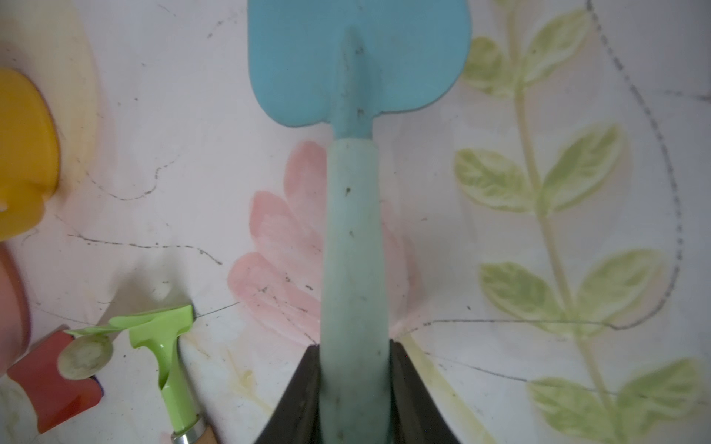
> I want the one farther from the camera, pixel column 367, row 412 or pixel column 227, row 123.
pixel column 227, row 123
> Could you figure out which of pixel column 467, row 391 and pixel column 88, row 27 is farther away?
pixel column 88, row 27
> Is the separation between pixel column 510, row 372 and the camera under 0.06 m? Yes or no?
No
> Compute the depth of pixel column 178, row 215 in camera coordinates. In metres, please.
0.154
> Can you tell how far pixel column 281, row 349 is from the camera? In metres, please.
0.146
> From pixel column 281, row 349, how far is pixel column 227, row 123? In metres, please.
0.122
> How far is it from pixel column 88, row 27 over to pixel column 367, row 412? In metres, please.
0.243
